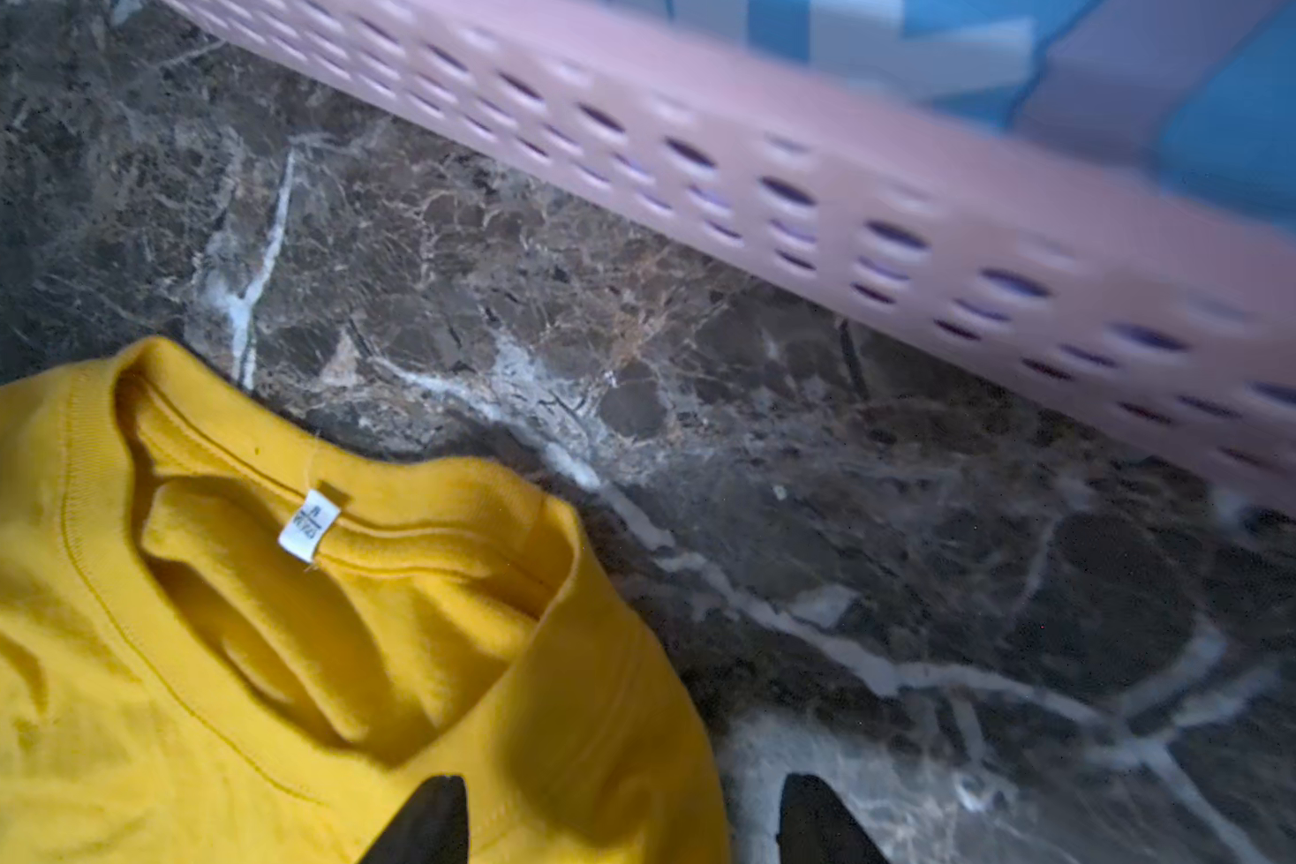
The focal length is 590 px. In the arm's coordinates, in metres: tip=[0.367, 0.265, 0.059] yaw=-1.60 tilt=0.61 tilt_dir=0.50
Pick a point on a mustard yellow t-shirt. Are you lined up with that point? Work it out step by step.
Mustard yellow t-shirt: pixel (195, 703)
Where the gripper would land, going straight down: (666, 725)
Offset right in the picture ≈ -0.125 m
Offset up in the picture ≈ -0.007 m, ignoring height (the point only appears above the landing spot because of the viewpoint)
Picture right, in the arm's axes = (cos(yaw), sin(yaw)) = (cos(-1.60), sin(-1.60)) = (-0.029, -1.000)
Picture up, in the arm's axes = (-sin(yaw), cos(yaw)) = (1.000, -0.029)
Move = offset right × picture right + offset up × picture up = -0.125 × (-0.029, -1.000) + (-0.007) × (1.000, -0.029) = (-0.003, 0.125) m
Target = tip + move = (0.367, 0.265) + (-0.003, 0.125) = (0.364, 0.390) m
Distance to move = √((-0.003)² + 0.125²) = 0.125 m
Lined up (within 0.02 m)? 0.125 ≥ 0.02, so no
